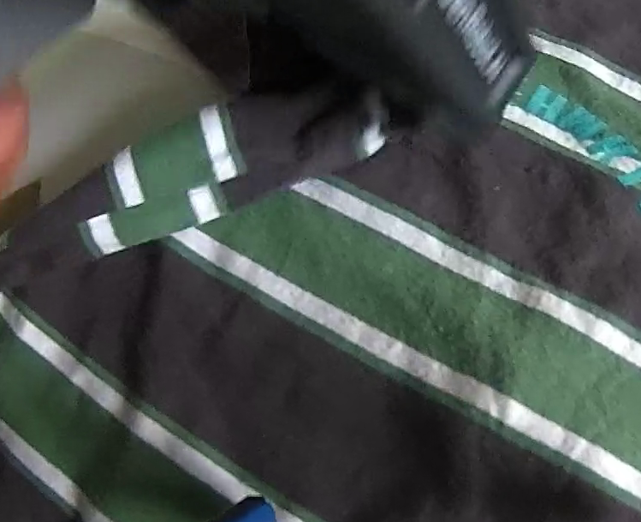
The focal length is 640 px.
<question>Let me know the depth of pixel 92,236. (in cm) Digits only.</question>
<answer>19.8</answer>
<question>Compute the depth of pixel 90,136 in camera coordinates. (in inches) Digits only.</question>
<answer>8.6</answer>
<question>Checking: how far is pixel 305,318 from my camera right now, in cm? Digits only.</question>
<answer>17.6</answer>
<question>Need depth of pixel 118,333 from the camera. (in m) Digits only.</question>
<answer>0.186</answer>
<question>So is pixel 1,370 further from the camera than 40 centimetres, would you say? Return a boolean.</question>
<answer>false</answer>
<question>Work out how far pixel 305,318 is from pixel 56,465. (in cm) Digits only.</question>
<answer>8.9</answer>
